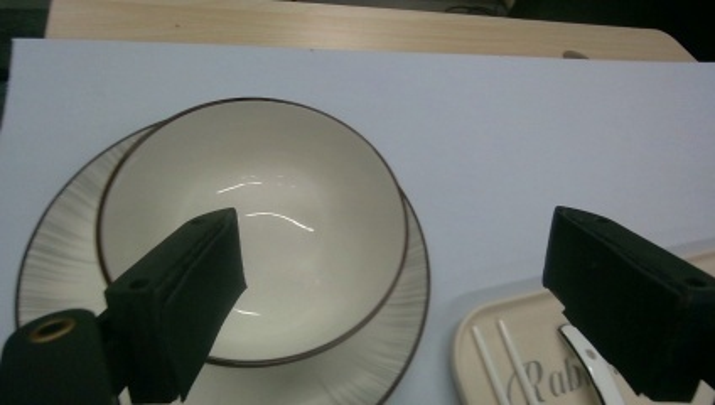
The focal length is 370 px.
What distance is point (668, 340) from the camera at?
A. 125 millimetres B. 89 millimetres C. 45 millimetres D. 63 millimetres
D.
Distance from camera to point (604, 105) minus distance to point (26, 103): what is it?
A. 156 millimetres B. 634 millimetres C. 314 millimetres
A.
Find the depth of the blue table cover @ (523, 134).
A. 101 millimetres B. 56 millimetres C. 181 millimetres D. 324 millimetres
D.
